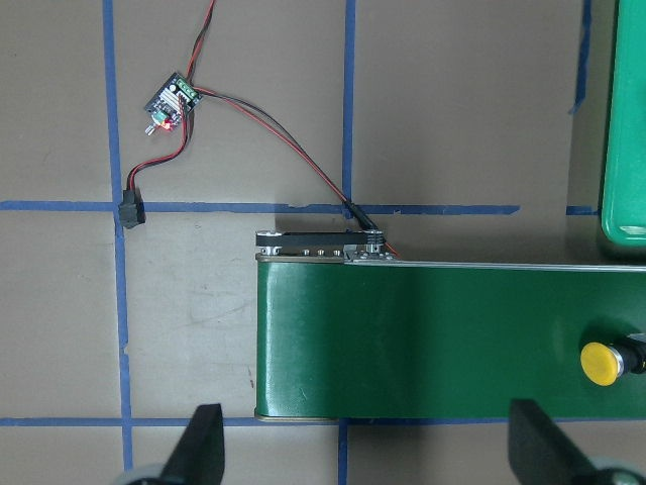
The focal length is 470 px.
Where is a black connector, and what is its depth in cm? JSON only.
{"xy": [131, 209], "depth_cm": 47.2}
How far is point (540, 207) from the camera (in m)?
0.50
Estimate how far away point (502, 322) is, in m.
0.44
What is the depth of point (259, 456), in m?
0.53
